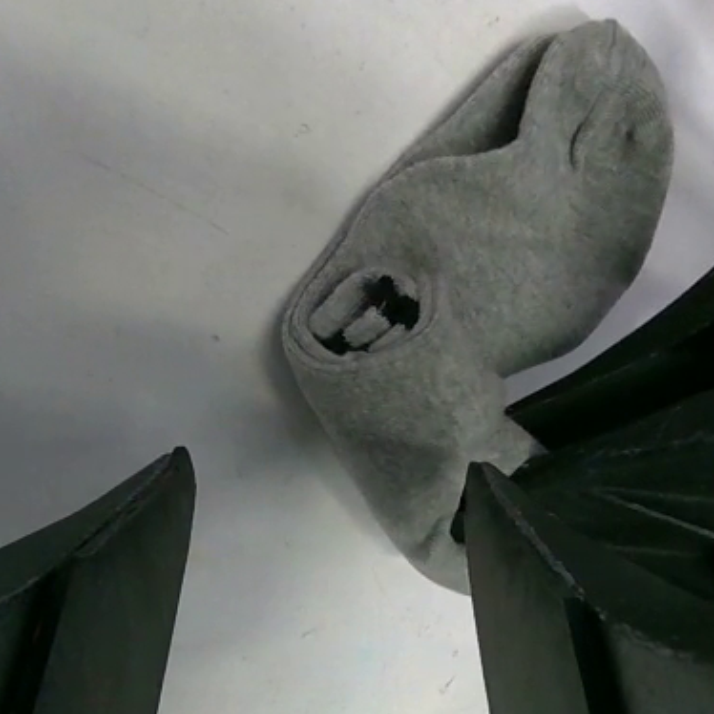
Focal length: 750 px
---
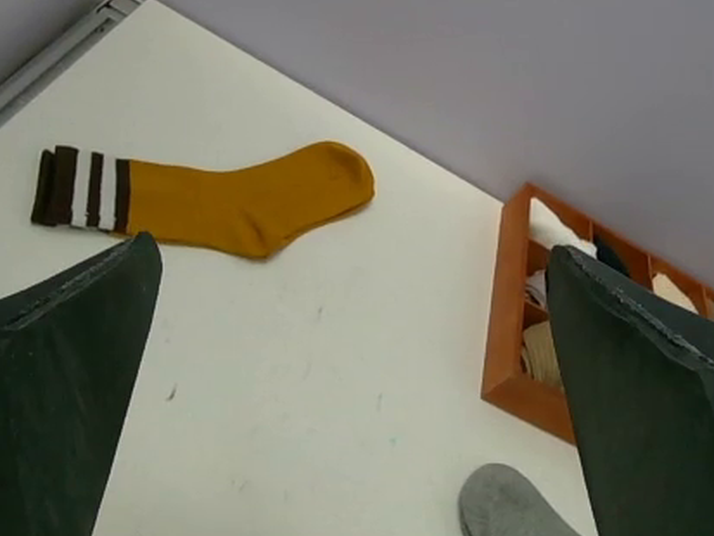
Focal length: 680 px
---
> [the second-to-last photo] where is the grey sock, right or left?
Right.
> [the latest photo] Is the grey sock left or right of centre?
Right.
